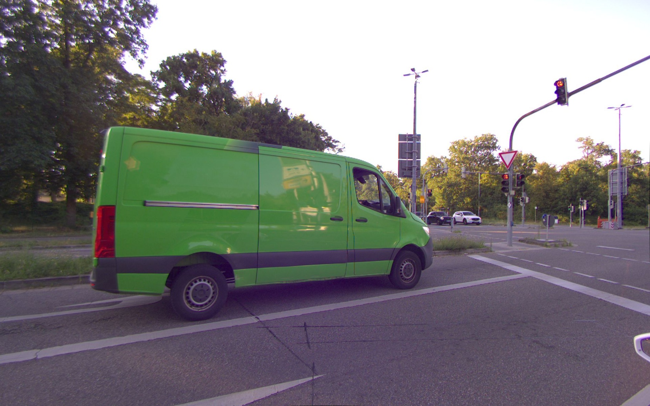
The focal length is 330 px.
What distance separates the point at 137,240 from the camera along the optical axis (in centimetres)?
389

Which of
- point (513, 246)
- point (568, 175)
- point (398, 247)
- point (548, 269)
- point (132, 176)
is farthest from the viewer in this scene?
point (568, 175)

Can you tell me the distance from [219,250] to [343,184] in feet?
7.12

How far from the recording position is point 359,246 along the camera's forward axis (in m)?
5.60

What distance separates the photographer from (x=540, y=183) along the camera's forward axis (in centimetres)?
6394

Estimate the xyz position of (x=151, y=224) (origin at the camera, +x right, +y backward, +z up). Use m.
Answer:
(-2.09, -3.96, -0.22)

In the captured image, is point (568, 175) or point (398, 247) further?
point (568, 175)

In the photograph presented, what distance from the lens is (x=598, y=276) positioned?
24.0 feet

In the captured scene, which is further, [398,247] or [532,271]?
[532,271]

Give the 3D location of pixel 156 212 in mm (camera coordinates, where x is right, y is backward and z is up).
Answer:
(-2061, -4023, -78)

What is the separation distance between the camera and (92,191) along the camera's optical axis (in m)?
3.72

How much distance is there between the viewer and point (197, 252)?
14.8 ft

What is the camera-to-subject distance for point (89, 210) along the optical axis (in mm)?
3702

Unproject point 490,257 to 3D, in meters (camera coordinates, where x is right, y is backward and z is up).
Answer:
(4.91, -10.01, -1.50)

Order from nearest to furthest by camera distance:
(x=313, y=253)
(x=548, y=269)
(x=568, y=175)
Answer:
(x=313, y=253) → (x=548, y=269) → (x=568, y=175)

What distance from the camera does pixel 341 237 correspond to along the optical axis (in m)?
5.42

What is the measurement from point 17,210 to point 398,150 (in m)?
34.2

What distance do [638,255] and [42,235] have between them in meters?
25.0

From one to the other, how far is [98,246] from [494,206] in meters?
72.4

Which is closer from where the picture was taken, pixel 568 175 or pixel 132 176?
pixel 132 176

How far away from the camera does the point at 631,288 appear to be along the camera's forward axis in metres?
6.27

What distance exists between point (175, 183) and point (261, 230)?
1.26m

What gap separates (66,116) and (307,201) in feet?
59.6
